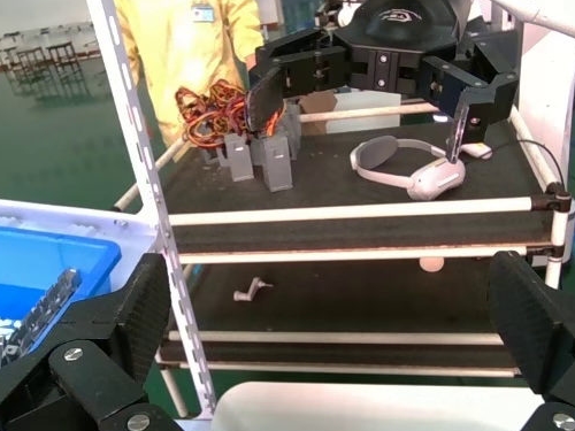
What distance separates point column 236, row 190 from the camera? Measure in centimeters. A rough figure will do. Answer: 144 cm
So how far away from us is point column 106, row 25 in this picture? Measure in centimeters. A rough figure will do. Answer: 55 cm
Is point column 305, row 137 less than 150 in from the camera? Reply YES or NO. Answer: YES
